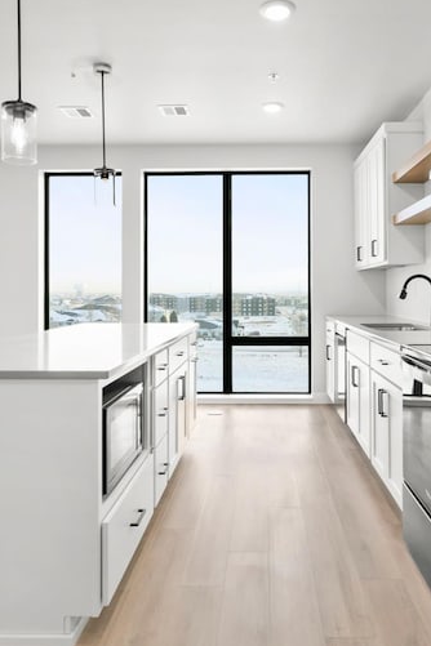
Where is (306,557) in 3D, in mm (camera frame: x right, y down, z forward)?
(398, 992, 2679)

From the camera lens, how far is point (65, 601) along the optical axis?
2080mm

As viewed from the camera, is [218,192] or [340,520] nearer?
[340,520]

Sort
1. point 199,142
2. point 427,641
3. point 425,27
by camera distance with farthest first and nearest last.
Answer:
point 199,142 → point 425,27 → point 427,641

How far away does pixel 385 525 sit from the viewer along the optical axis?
298 centimetres

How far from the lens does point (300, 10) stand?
283cm

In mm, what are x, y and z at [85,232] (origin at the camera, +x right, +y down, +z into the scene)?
(-1320, -948, 6094)

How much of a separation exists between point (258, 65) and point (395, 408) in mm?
2236

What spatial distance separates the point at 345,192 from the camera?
5.72 m

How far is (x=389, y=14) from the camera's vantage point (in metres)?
2.85

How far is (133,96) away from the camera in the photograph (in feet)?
13.9

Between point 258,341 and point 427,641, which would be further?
point 258,341

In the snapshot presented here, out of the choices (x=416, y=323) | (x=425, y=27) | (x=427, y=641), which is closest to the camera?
(x=427, y=641)

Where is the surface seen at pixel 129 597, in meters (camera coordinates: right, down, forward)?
(-0.32, 1.02, 2.41)

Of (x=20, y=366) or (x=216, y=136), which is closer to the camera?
(x=20, y=366)

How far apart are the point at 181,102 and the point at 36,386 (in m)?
3.05

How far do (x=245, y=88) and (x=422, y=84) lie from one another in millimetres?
1232

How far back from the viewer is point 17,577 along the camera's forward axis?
6.84 feet

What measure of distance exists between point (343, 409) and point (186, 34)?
2.99m

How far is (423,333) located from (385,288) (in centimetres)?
246

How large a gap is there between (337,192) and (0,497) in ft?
14.8

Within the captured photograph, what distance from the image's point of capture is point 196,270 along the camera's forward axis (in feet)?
19.7

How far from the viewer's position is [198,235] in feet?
19.7
